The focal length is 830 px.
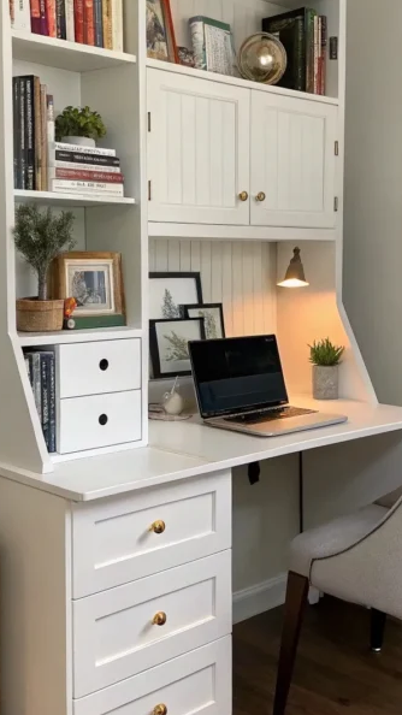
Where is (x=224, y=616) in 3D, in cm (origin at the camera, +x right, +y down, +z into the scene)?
(6, 65, 211)

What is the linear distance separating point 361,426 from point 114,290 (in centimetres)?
81

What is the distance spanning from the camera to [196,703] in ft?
6.79

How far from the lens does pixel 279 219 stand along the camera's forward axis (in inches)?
102

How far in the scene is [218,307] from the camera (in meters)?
2.84

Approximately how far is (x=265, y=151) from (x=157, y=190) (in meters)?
0.45

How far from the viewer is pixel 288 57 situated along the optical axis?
8.86ft

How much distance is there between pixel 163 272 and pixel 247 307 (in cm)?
41

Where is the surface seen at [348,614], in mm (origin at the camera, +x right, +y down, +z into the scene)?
(549, 953, 3090)

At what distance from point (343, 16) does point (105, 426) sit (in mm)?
1605

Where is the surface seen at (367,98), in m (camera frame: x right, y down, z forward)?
(0.64, -1.00, 3.16)

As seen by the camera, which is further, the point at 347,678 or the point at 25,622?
the point at 347,678

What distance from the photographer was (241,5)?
275cm

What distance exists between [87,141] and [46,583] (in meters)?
1.09

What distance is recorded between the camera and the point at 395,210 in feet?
10.1

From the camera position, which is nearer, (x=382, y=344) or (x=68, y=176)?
(x=68, y=176)

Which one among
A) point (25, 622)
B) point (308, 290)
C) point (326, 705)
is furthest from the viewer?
point (308, 290)

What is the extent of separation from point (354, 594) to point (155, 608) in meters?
0.54

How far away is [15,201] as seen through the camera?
2.09 metres

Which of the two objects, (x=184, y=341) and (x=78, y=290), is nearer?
(x=78, y=290)

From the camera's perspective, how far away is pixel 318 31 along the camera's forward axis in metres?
2.68

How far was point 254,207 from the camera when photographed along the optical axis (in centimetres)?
253

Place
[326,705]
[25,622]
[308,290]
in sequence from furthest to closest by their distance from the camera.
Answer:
[308,290] > [326,705] > [25,622]
